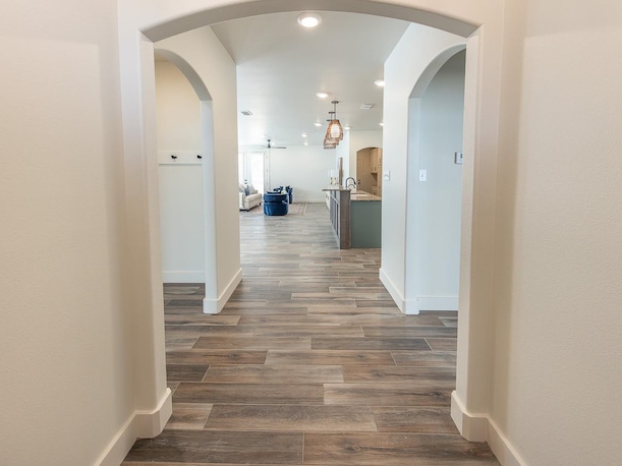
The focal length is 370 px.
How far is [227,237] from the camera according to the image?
12.9 ft

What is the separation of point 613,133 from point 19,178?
1685 millimetres

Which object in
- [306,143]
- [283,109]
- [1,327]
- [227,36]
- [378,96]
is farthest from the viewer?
[306,143]

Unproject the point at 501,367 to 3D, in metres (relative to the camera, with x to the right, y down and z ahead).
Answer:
(0.85, 0.60, 1.67)

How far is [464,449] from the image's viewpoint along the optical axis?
5.67 feet

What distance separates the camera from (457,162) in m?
3.46

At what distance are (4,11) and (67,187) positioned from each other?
1.73 ft

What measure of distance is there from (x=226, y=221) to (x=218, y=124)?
0.97m

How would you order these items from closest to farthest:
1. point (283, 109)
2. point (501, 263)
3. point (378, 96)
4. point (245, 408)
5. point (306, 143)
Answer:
point (501, 263), point (245, 408), point (378, 96), point (283, 109), point (306, 143)

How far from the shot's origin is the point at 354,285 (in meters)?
4.43

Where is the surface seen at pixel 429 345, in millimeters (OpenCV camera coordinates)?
(892, 850, 2818)

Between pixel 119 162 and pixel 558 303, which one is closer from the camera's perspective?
pixel 558 303

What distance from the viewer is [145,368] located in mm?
1808

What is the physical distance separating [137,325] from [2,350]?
2.49 feet

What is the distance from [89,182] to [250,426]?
4.50ft

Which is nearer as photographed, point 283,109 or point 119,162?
point 119,162

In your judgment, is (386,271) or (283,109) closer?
(386,271)

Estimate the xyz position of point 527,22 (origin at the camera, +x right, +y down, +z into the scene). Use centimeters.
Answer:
(84, -82, 145)

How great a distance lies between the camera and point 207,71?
316cm

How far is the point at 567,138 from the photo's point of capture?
1.22 m

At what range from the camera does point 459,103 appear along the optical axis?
3397mm

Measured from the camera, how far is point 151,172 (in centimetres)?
177

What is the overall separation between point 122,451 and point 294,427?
79cm
